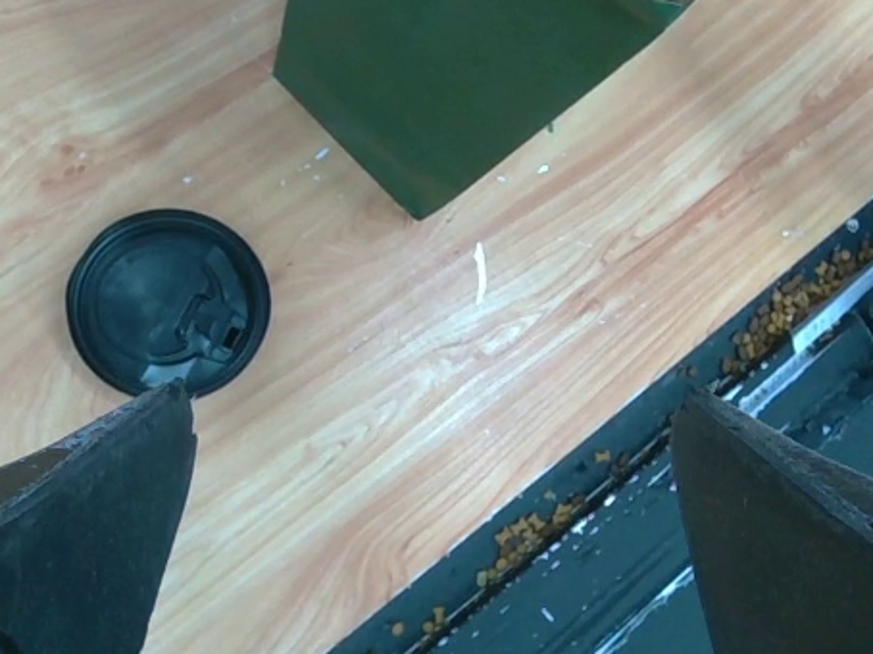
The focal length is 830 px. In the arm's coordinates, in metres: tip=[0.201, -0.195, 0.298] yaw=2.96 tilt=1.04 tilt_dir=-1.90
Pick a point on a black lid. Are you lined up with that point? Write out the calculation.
Black lid: pixel (170, 301)
Where the gripper would land, going straight down: (294, 406)
Gap right in the picture ≈ -0.062 m
Gap up in the picture ≈ 0.050 m
Picture right, in the arm's axes = (cos(yaw), sin(yaw)) = (cos(2.96), sin(2.96)) = (-0.984, 0.181)
Picture up, in the arm's axes = (-sin(yaw), cos(yaw)) = (-0.181, -0.984)
Move = gap right × picture right + gap up × picture up = -0.062 × (-0.984, 0.181) + 0.050 × (-0.181, -0.984) = (0.052, -0.060) m
New position = tip + move = (0.201, -0.195) + (0.052, -0.060) = (0.253, -0.255) m
Length of the move = √(0.052² + (-0.060)²) = 0.079 m
Lined up (within 0.02 m)? 0.079 ≥ 0.02, so no
